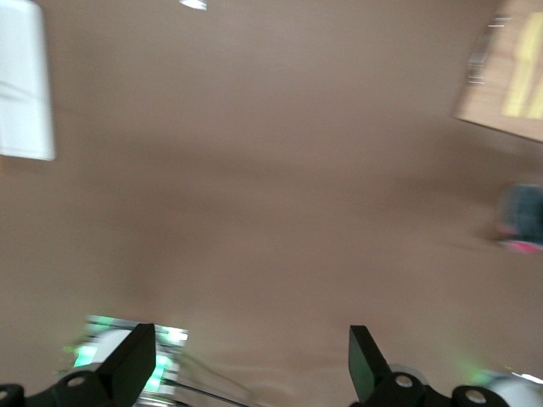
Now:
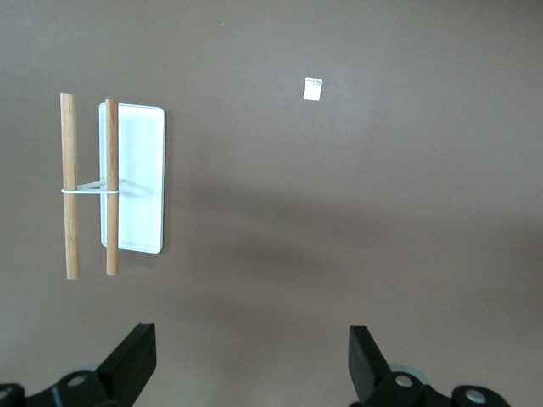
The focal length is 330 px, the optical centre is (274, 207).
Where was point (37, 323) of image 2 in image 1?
out of view
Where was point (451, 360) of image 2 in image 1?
[321, 250]
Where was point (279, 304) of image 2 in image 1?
[174, 208]
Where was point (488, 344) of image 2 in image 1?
[348, 235]
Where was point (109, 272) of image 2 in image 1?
out of view
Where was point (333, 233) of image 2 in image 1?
[220, 141]
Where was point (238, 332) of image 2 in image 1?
[138, 235]
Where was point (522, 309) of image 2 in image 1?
[373, 206]
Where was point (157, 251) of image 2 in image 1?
[50, 159]
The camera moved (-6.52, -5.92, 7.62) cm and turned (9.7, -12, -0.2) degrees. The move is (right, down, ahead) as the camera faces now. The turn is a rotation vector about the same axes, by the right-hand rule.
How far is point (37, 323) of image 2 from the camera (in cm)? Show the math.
Same point in image 1: out of view, so can't triangulate
Estimated depth: about 61.8 cm
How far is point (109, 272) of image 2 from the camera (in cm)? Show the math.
Same point in image 1: out of view, so can't triangulate
Estimated depth: about 46.5 cm
